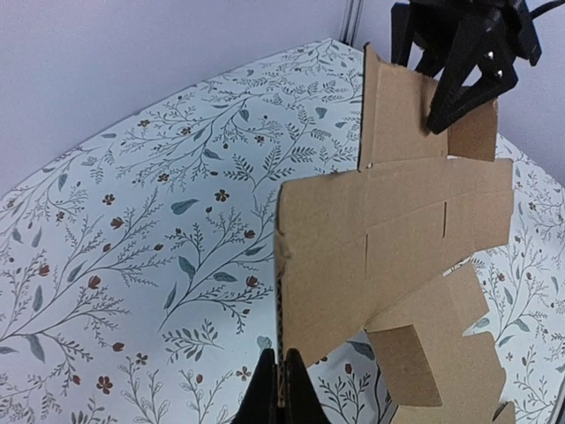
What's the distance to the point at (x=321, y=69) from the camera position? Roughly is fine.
About 0.54 m
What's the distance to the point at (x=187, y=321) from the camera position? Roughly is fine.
About 0.25 m
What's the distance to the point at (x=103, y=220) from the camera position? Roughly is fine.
About 0.31 m
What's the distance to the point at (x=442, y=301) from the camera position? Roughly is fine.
About 0.22 m
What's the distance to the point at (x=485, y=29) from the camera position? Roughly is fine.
About 0.12 m
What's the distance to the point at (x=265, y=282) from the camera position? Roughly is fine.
About 0.28 m
